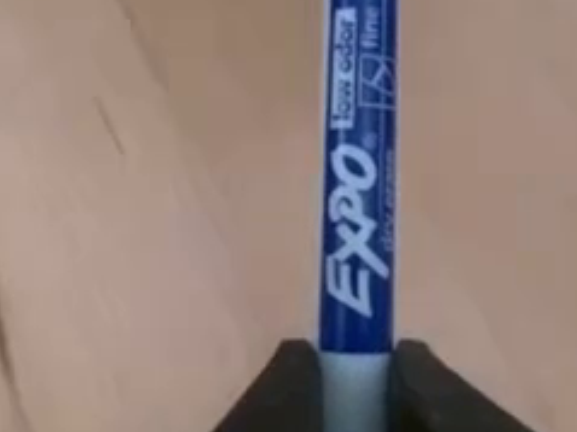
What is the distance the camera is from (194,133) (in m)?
0.18

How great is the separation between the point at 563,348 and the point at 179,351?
0.08m

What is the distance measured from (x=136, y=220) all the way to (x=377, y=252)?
0.09 metres

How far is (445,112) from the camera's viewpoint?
19.0 cm

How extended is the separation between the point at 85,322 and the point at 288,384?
86 millimetres

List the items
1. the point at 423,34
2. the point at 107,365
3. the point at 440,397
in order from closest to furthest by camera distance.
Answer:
the point at 440,397 < the point at 107,365 < the point at 423,34

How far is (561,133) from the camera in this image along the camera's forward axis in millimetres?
191

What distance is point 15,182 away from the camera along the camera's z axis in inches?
6.77

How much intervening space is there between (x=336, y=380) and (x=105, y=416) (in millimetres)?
77

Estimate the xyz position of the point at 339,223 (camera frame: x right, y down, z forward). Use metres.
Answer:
(0.006, 0.001, 0.098)

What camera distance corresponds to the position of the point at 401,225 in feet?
0.58

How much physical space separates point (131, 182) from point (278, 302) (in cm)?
4.2

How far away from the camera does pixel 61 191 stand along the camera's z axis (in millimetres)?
172

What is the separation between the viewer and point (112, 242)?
16.9 centimetres

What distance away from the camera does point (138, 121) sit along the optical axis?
0.592 feet

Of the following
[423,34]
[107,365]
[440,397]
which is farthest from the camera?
[423,34]

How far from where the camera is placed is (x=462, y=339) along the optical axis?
17.0 cm

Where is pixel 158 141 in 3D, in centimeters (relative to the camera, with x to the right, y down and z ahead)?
(-3.0, -1.7, 17.9)

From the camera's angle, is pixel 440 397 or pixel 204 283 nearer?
pixel 440 397

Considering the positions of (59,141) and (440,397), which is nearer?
(440,397)

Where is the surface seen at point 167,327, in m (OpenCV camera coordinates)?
(-0.025, 0.023, 0.164)

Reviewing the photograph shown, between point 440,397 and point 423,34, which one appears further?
point 423,34
